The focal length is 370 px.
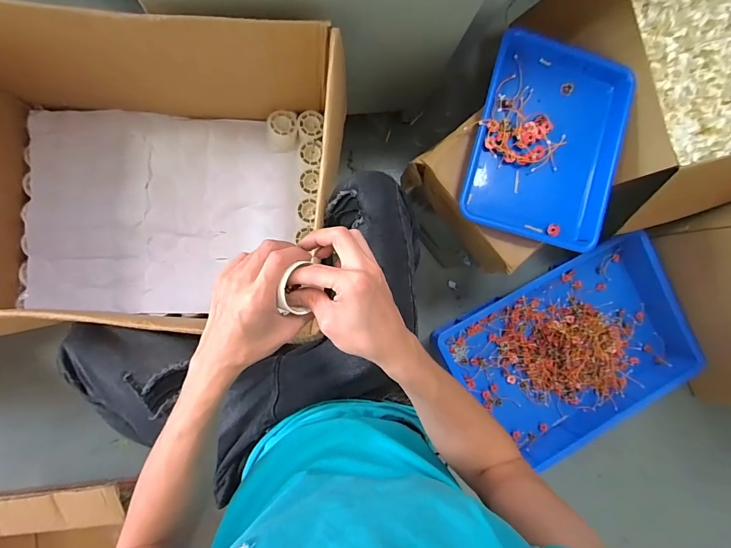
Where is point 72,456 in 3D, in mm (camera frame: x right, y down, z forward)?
(-739, 461, 929)

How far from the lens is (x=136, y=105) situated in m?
0.729

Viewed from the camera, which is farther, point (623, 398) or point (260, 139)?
point (623, 398)

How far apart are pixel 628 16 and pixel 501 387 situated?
0.816 meters

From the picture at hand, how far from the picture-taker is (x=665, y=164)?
640 mm

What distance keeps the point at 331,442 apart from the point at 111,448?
86.3cm

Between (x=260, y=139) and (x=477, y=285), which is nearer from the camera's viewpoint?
(x=260, y=139)

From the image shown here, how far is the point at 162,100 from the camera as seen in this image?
0.734m

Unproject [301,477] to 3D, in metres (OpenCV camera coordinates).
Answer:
(-0.070, 0.221, 0.400)

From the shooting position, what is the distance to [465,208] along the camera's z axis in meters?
0.627

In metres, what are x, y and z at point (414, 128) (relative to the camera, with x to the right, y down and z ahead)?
(0.126, -0.370, 0.936)

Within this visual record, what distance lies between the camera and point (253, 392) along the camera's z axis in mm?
572

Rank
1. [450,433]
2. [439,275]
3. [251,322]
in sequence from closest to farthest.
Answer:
[251,322] → [450,433] → [439,275]

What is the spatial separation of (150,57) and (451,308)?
2.740ft

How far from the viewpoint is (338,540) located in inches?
10.54

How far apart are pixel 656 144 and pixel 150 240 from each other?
0.927 metres

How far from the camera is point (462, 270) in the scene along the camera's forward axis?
37.62 inches

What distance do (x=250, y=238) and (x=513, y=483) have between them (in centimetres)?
59.4

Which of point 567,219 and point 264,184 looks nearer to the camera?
point 567,219

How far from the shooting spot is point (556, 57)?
0.643 m

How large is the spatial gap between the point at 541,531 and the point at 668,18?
1.042 meters

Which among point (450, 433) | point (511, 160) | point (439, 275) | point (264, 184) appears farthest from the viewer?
point (439, 275)

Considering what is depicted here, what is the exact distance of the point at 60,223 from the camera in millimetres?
688
